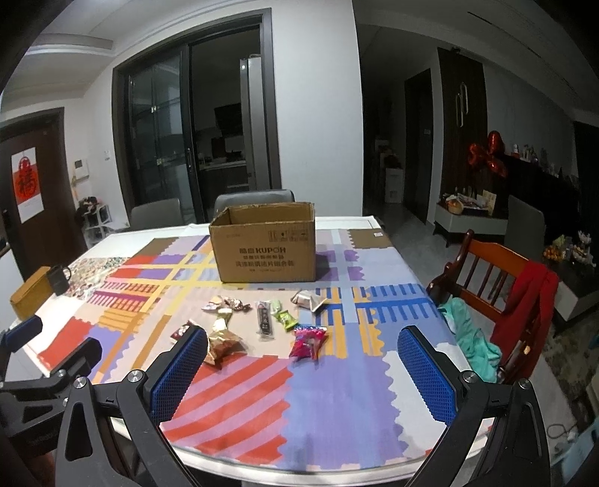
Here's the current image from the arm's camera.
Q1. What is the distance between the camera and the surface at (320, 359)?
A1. approx. 14 inches

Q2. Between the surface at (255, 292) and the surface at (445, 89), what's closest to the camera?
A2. the surface at (255, 292)

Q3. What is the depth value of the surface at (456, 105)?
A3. approx. 65 inches

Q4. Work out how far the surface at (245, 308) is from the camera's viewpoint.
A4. approx. 18 inches

